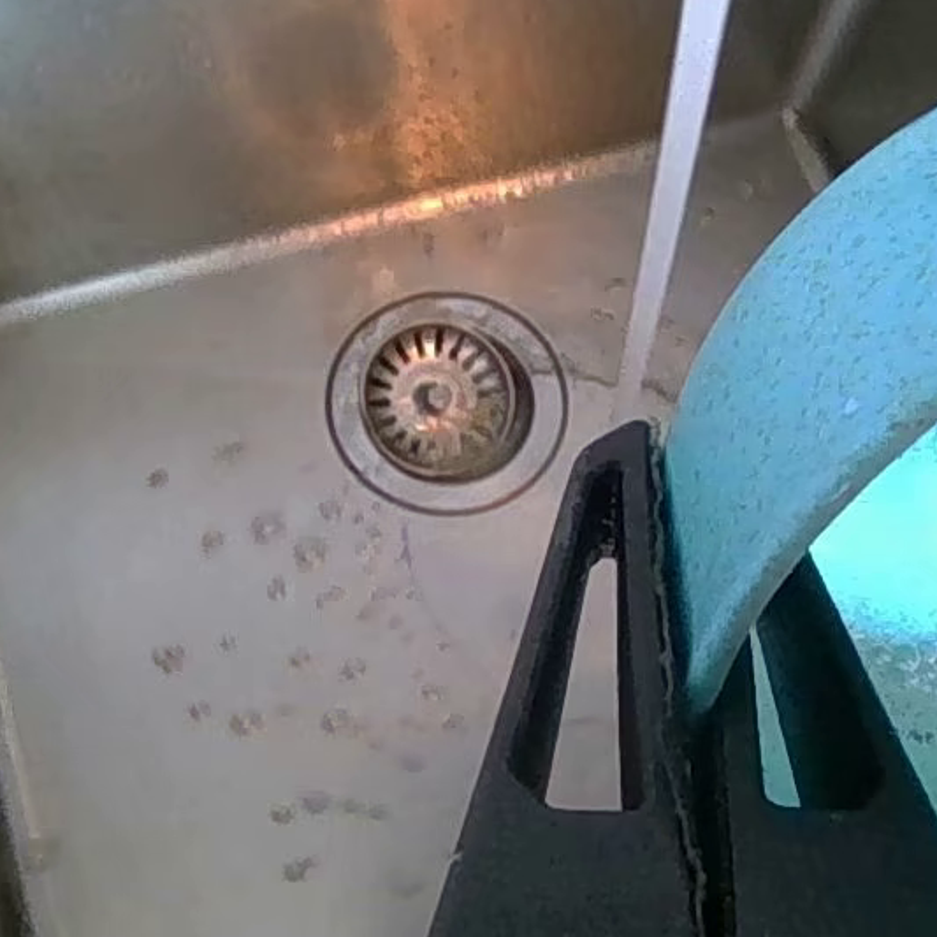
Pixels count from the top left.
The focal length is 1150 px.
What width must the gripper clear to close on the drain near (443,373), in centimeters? Approximately 11.5 cm
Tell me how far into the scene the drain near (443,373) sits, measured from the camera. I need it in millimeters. Approximately 561 mm
